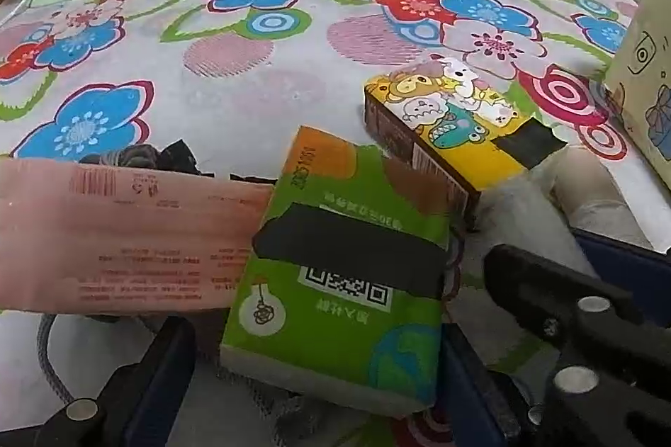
**Would you say the green tissue pack located at (x=340, y=284) is wider than 80 millimeters? Format: JSON**
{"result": false}

**To reach the green tissue pack located at (x=340, y=284), which way would the pink tissue pack located at (x=120, y=238) need to slide across the image, right or left? Format: JSON**
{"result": "right"}

